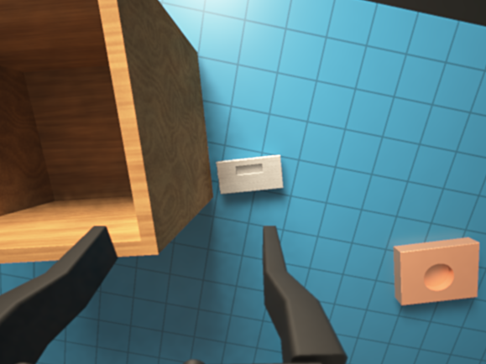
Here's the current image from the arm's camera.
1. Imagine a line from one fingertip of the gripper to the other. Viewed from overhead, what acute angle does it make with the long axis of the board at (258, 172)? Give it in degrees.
7
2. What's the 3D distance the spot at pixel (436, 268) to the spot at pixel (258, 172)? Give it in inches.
9.7
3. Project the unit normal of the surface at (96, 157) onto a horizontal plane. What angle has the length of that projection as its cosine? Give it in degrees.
90
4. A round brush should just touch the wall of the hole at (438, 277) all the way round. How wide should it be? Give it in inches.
1.4
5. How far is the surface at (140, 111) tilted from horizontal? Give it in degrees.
90
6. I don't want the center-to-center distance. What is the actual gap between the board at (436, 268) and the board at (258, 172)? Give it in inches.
6.2
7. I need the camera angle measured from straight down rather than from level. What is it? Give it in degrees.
10
